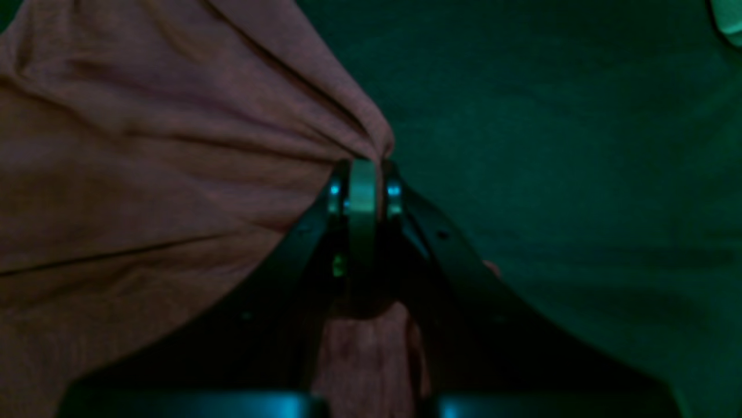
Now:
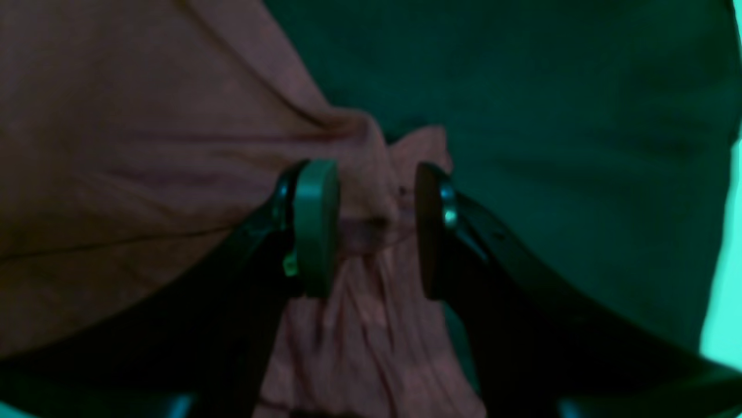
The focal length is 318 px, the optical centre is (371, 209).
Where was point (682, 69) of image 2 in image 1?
[736, 172]
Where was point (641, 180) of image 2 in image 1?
[700, 296]
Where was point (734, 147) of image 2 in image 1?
out of view
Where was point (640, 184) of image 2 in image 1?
[700, 300]
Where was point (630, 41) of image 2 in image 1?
[672, 149]
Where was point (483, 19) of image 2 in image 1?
[506, 146]
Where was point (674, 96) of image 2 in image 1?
[730, 201]
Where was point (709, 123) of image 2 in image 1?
out of view
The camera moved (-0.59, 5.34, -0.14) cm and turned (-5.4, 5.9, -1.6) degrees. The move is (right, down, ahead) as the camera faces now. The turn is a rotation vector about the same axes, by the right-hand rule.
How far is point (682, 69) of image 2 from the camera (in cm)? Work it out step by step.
Match in image 1: (736, 172)
Lens distortion: too large to triangulate
Depth ≈ 19.2 cm
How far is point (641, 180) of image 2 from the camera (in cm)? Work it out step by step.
Match in image 1: (700, 296)
Lens distortion: small
With the camera's turn undone = (700, 296) rotated by (5.4, -5.9, 1.6) degrees = (631, 266)
Shift in y = 266 - 180 = 86 px
Pixels from centre = 266 - 209 = 57 px
Depth = (focal length · move down - pixels from centre · move ahead) / shift = (318 · 5.34 - 57 · (-0.14)) / 86 = (1698.12 - (-7.98)) / 86 = 1706.1 / 86 = 19.8 cm
